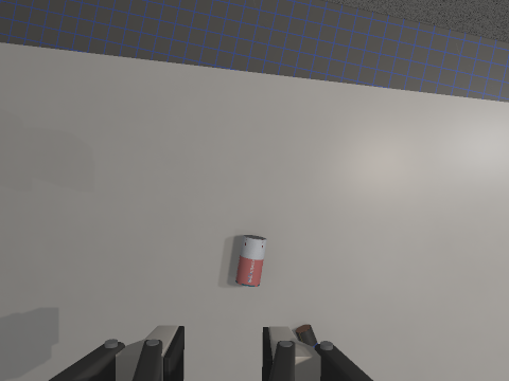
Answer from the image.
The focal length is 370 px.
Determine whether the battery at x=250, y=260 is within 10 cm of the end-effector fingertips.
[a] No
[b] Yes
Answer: [a]
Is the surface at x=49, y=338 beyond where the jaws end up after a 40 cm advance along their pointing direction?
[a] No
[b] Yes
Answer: [a]
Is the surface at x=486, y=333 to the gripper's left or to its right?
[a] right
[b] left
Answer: [a]
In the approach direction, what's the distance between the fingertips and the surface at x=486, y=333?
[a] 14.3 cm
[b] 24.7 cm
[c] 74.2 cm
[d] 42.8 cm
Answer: [b]
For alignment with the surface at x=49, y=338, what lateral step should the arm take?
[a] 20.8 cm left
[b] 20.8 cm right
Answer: [a]
